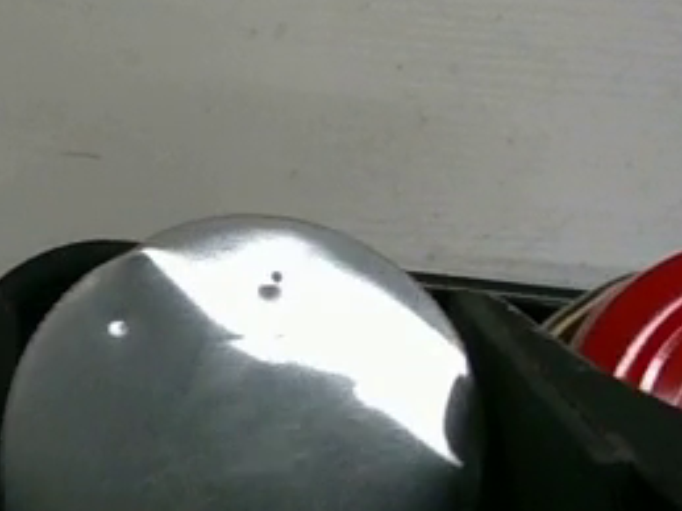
Q1. I want to know how far point (161, 256) is from the camera. In mm, please. Roughly is fine. Return JSON.
A1. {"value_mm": 121}

Q2. Which one is deeper in the image, point (654, 430) or point (593, 222)? Return JSON.
A2. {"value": "point (593, 222)"}

Q3. between point (401, 243) and point (577, 409) which is further from camera
Return JSON.
A3. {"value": "point (401, 243)"}

Q4. camera to point (304, 101) distance pls
In mm, please. Roughly is fine. Return JSON.
A4. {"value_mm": 289}

Q5. What's the distance between point (304, 101) and point (401, 243), in mm? Roughly is fine. Return JSON.
A5. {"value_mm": 49}

Q6. Let me check the distance from point (169, 209) to point (593, 222). In mm, please. Roughly is fine. Return JSON.
A6. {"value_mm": 119}

Q7. Could you estimate how far point (169, 209) is from the camera, in mm? Roughly is fine. Return JSON.
A7. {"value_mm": 276}

